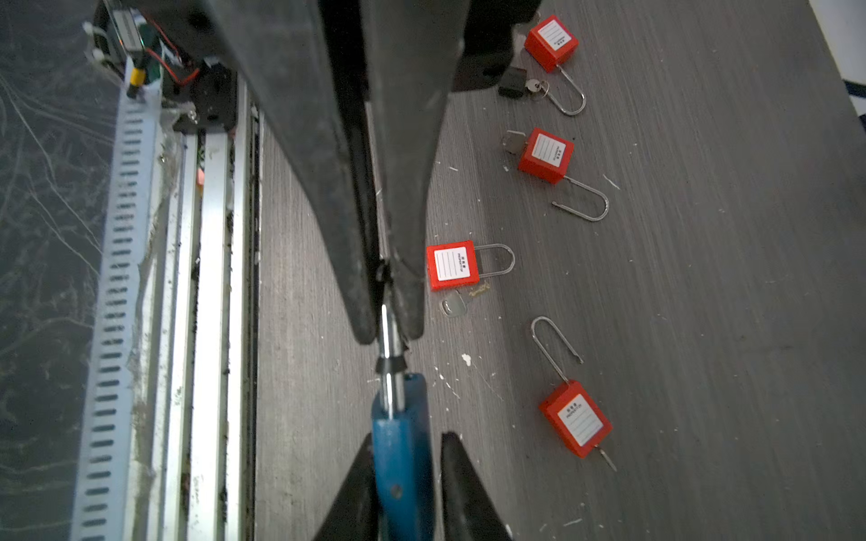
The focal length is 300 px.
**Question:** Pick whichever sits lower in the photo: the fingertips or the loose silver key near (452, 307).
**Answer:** The fingertips

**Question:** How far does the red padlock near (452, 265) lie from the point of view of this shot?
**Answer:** Approximately 28.3 cm

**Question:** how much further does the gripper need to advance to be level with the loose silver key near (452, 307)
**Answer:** Approximately 18.6 cm

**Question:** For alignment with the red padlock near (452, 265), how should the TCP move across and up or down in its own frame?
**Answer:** Right: 3.9 cm / down: 3.4 cm

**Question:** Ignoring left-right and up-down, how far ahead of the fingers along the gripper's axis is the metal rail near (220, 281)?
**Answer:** Approximately 19.4 cm

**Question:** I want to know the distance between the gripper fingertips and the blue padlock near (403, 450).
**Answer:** Approximately 2.6 cm

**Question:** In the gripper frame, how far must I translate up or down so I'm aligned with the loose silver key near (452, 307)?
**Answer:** Down: 7.2 cm

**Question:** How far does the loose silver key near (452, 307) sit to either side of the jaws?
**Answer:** Right: 4.0 cm

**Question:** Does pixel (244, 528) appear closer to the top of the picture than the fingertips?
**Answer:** No

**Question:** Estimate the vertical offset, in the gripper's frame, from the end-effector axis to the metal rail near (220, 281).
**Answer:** Down: 4.8 cm

